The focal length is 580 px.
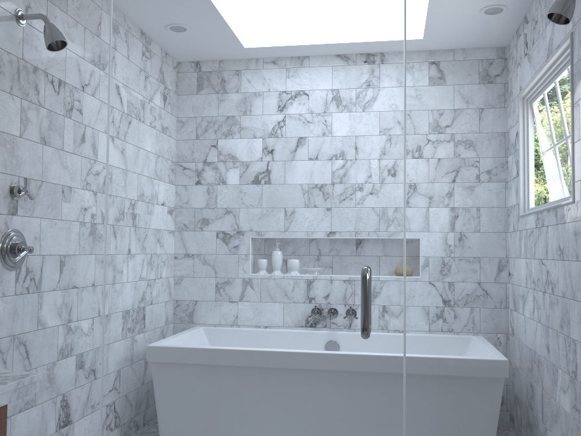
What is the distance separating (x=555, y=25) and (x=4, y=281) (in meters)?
5.33

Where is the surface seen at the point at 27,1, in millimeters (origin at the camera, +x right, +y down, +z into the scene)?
(-2463, -2020, 5437)

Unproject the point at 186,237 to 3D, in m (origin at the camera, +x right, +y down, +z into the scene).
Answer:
(-1.06, 0.20, 5.91)

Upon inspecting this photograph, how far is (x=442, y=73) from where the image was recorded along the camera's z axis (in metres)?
6.39

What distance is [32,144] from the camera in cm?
498

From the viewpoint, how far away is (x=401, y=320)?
539cm

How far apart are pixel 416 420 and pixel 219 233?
2.64 m

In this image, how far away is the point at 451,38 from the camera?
6.34 meters

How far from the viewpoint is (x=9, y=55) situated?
518cm

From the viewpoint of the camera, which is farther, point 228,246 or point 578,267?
point 228,246

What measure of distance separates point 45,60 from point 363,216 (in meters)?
3.35

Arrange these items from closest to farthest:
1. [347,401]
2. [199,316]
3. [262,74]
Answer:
[347,401] < [199,316] < [262,74]

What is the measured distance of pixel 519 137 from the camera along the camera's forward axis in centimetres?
578

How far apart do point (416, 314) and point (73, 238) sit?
3137 millimetres

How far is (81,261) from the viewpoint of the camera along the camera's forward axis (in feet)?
15.8

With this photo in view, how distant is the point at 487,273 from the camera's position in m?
5.58

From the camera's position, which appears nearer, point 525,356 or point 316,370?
point 316,370

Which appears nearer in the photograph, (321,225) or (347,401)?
(347,401)

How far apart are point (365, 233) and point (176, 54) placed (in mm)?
2985

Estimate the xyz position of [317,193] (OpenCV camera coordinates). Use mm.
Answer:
(279, -255, 5961)

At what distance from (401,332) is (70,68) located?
156 inches

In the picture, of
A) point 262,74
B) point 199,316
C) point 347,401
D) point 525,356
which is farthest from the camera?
point 262,74

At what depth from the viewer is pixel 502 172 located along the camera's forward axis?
5971mm
